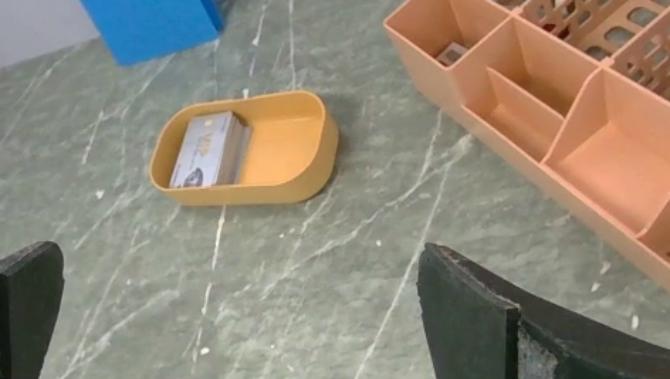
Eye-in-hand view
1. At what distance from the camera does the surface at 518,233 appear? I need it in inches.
Looks like 18.7in.
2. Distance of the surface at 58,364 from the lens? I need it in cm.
Looks like 58.9cm.
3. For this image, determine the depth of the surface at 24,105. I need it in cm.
The surface at 24,105 sits about 84.8cm away.
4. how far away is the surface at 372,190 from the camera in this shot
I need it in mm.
Around 543mm.
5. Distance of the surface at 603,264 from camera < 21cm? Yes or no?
No.
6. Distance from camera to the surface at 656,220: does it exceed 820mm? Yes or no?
No.
